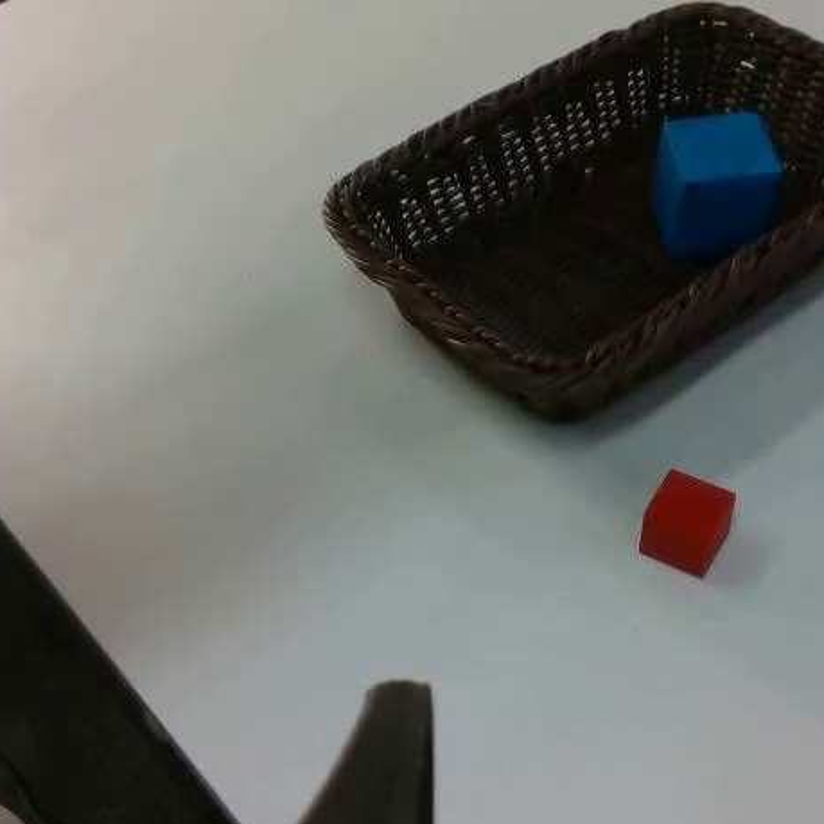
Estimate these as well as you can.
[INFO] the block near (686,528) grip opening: 33 mm
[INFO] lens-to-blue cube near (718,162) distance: 550 mm
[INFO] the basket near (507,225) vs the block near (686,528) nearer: the block
